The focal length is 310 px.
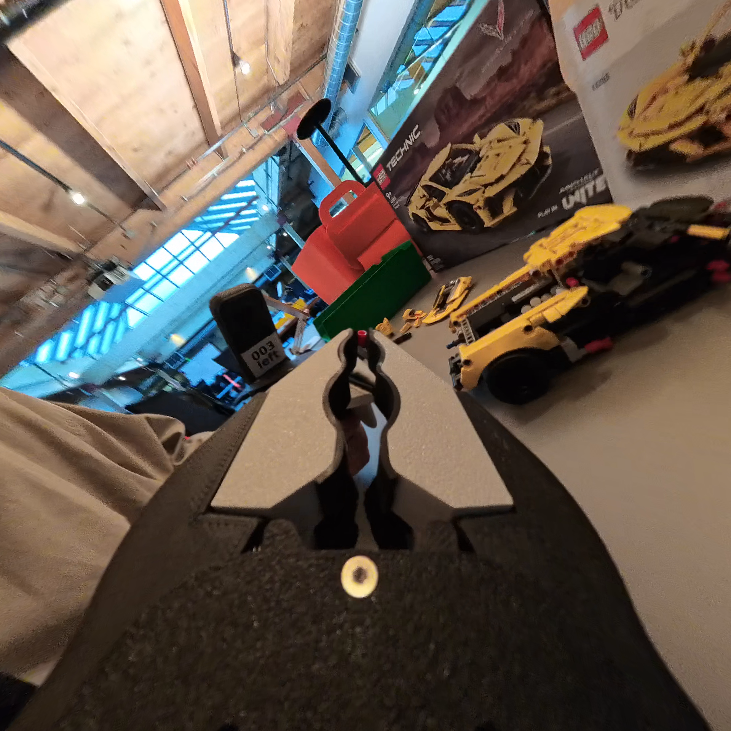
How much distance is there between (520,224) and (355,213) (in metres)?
0.525

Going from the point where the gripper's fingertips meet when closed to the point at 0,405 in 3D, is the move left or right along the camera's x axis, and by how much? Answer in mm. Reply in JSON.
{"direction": "left", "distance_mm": 350}

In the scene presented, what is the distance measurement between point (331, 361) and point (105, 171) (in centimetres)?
524.7

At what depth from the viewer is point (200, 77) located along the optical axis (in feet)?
10.611

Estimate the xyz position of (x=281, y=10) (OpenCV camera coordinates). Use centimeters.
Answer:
(-94.0, -397.9, 343.3)

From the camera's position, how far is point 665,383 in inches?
6.83

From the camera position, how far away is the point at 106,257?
4422 mm

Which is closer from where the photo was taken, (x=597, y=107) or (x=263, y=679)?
(x=263, y=679)

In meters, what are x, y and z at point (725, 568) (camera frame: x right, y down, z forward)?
(0.129, 0.073, 0.110)

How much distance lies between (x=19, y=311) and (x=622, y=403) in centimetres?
607.0

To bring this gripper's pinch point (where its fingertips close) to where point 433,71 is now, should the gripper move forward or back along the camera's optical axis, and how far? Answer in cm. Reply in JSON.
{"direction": "forward", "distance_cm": 423.5}

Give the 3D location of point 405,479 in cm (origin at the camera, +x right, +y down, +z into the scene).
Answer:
(0.9, 2.6, 6.9)

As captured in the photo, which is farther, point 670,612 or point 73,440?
point 73,440

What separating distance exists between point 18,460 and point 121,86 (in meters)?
4.445

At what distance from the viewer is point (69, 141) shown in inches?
120.39

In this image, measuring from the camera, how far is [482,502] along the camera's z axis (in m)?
0.065

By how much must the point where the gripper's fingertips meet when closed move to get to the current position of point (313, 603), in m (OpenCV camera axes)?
(-0.007, 0.051, -0.106)

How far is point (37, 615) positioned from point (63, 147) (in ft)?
15.161

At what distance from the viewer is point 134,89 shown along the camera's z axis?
10.254 feet

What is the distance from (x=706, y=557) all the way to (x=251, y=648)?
0.165m

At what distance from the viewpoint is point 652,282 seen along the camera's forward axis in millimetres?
215

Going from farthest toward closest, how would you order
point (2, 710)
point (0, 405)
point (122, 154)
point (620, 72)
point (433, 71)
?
point (433, 71), point (122, 154), point (0, 405), point (620, 72), point (2, 710)

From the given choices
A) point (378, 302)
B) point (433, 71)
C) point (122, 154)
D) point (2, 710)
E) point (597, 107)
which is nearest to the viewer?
point (2, 710)

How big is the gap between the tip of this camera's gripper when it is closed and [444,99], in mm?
479

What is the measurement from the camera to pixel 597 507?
0.495 feet

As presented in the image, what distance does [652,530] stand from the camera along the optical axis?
0.430 ft

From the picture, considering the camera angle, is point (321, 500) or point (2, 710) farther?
point (2, 710)
